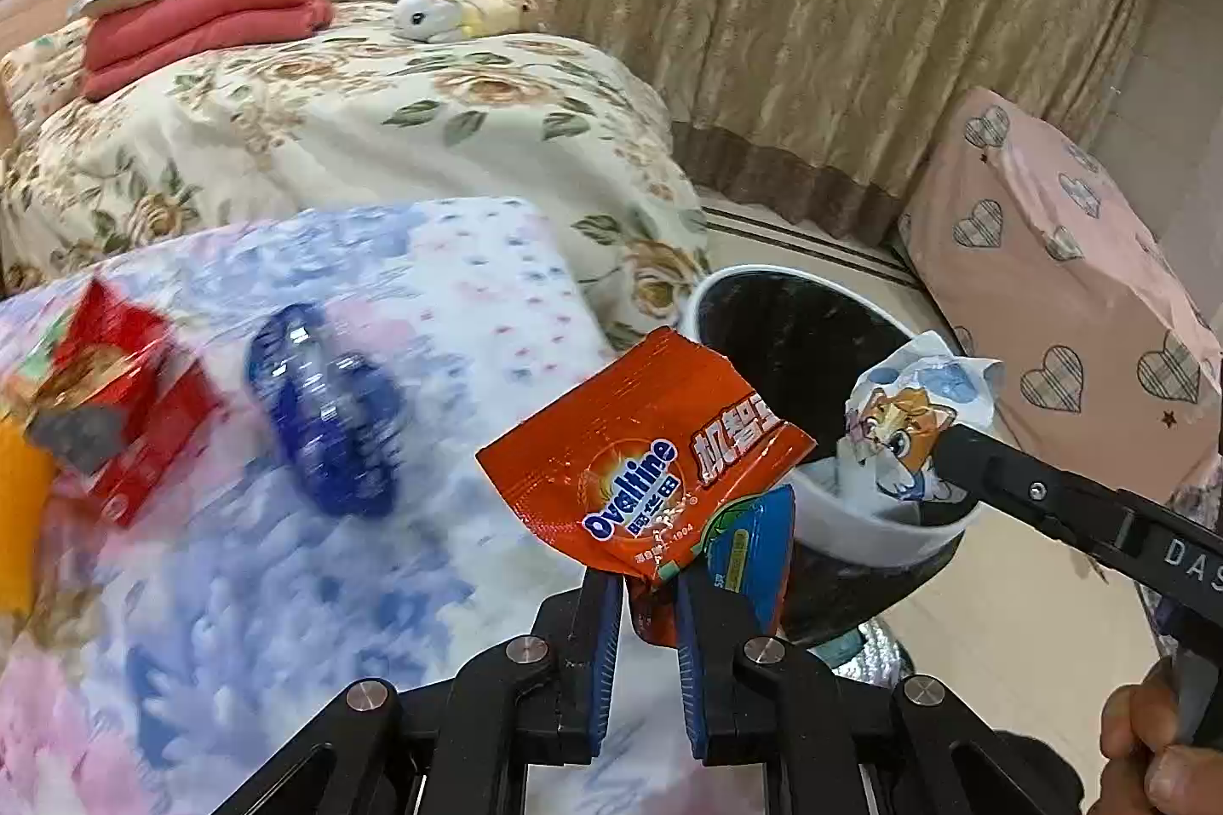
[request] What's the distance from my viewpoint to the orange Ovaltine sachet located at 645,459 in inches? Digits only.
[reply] 4.3
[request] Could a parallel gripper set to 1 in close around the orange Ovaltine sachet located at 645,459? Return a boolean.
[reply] false
